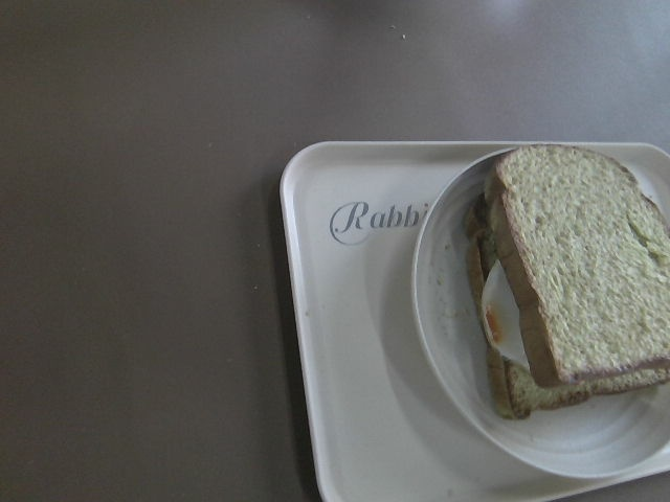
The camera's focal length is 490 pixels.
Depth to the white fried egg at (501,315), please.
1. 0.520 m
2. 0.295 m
2
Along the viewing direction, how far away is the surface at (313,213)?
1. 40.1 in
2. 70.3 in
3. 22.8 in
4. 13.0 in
4
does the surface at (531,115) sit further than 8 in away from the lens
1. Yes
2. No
1
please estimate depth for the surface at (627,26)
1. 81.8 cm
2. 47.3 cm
2
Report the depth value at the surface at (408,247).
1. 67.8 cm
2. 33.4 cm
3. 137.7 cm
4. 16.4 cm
2
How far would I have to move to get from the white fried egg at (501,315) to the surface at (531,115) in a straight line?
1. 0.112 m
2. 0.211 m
2
